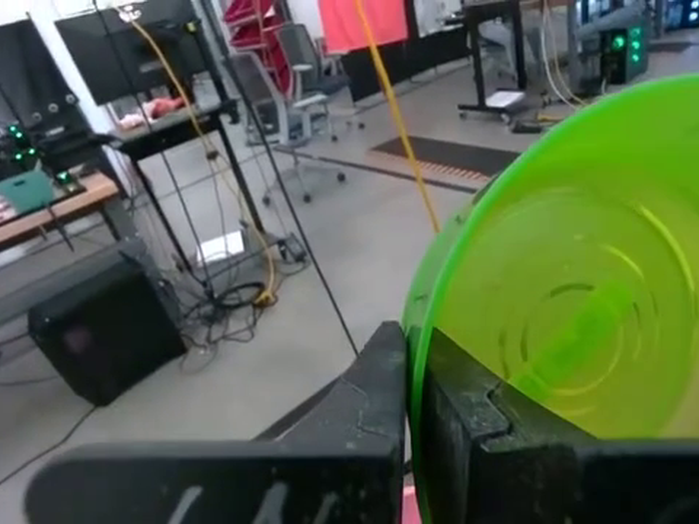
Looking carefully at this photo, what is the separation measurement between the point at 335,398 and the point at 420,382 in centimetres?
2.2

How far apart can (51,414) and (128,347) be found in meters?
0.483

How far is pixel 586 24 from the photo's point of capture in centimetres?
380.5

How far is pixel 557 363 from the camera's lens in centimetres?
13.8

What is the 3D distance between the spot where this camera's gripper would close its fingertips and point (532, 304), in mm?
46

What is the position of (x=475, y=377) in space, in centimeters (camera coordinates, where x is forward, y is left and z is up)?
(7.6, -2.1, -1.9)

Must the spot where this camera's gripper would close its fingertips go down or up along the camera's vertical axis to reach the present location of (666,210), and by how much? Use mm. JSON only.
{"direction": "up", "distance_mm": 35}

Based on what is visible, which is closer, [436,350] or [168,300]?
[436,350]

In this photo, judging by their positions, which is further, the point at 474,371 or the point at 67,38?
the point at 67,38

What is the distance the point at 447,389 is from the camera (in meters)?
0.073

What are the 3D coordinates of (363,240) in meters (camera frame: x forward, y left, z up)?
(2.866, -0.087, 0.127)

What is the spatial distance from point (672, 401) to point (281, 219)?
317.9 cm

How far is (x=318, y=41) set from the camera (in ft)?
16.368

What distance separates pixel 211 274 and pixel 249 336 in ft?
2.040

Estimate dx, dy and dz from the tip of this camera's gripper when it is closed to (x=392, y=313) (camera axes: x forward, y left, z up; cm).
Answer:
(207.5, -18.6, -22.0)

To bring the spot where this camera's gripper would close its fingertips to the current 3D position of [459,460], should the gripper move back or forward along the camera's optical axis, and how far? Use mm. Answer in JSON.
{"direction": "back", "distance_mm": 43}

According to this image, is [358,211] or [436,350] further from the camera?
[358,211]

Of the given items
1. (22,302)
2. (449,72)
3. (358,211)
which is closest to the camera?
(22,302)

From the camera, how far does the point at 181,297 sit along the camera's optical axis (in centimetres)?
261.3

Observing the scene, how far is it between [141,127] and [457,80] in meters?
4.063

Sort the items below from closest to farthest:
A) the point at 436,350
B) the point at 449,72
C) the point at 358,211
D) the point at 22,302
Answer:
the point at 436,350 < the point at 22,302 < the point at 358,211 < the point at 449,72

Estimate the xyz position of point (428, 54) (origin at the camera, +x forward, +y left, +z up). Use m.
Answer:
(5.413, -0.918, 2.391)

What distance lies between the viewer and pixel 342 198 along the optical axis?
11.503ft

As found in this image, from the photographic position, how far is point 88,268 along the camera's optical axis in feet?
6.762

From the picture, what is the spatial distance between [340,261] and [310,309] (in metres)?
0.456

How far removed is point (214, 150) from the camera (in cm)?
252.7

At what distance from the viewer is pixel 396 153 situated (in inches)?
158.07
